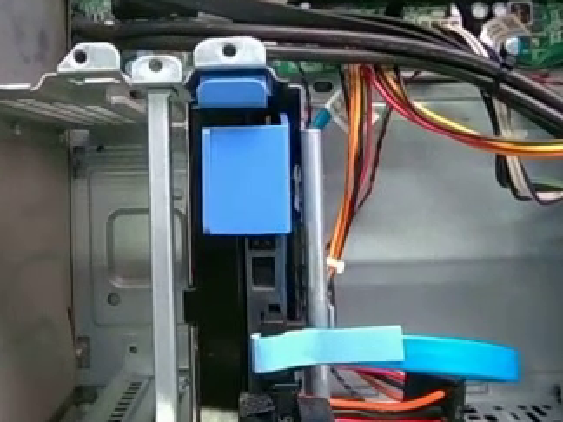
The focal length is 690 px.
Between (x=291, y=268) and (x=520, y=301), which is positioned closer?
(x=291, y=268)

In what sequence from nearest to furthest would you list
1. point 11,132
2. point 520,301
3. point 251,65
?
point 251,65, point 11,132, point 520,301

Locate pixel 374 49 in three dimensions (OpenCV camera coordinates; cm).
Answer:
(3.2, -5.7, 23.8)

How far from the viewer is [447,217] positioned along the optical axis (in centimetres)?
32.3

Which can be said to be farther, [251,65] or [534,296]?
[534,296]

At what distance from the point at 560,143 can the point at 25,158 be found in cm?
18.6

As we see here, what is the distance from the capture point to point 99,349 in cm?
31.7

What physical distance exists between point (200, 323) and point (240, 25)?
0.109m

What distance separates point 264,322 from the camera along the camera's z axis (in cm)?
16.9

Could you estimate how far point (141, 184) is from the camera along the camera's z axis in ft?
1.030

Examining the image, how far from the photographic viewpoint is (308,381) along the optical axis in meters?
0.172

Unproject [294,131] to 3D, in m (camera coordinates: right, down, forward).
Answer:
(0.003, -0.020, 0.174)

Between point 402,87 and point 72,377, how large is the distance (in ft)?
0.606

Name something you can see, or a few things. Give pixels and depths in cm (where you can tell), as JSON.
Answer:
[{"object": "disk", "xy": [244, 297], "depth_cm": 16.9}, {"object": "cage", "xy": [157, 297], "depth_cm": 16.9}, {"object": "cables", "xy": [386, 408]}]

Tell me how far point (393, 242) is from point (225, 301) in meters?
0.167

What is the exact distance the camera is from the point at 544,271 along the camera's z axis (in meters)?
0.326

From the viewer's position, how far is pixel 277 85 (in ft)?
0.555

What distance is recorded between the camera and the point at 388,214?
12.66 inches
